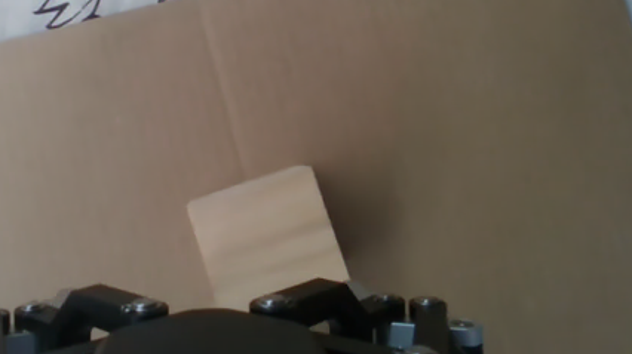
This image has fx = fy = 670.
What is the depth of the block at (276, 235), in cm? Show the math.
Physical span: about 6.4 cm
Edges: (202, 258), (330, 220)
Span in the image = sqrt((330 - 202)^2 + (258 - 220)^2) = 134 px
Depth = focal length * physical span / span in the image = 670 * 6.4 / 134 = 32.0 cm
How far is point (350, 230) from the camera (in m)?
0.362
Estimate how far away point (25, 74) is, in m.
0.372
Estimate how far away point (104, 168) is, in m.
0.366
